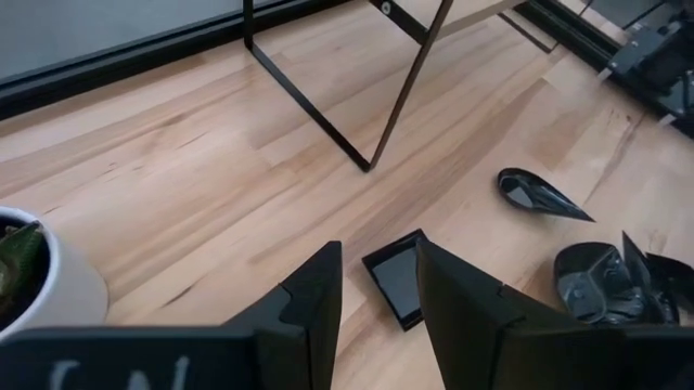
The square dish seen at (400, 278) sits 0.178 m from the gripper's fingertips.
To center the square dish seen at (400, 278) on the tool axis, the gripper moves 0.030 m right and 0.100 m down.
